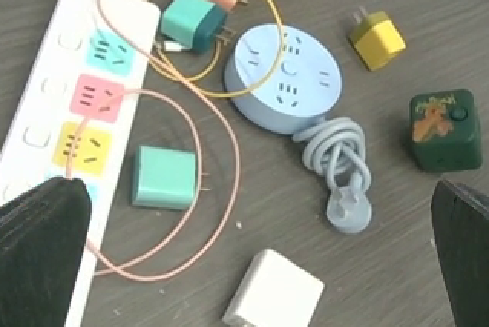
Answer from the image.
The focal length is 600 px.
Does nudging the plug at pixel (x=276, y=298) on its left side, as the camera sees it, move it closer or farther, relative to the green cube at pixel (x=164, y=183)?
1. farther
2. closer
-> 1
If we want the plug and the dark green outlet block at pixel (x=446, y=135) less likely to touch, which way should the dark green outlet block at pixel (x=446, y=135) be nudged sideways in the picture, left or right?
1. right
2. left
-> 1
A person stands across from the camera looking straight at it. To that person, is the dark green outlet block at pixel (x=446, y=135) on the right or left side of the green cube at pixel (x=164, y=183)?
1. right
2. left
-> 2
A scan reads the image's pixels row by row starting from the bottom. Which does it reach first, the green cube at pixel (x=164, y=183) or the plug?
1. the green cube
2. the plug
-> 2
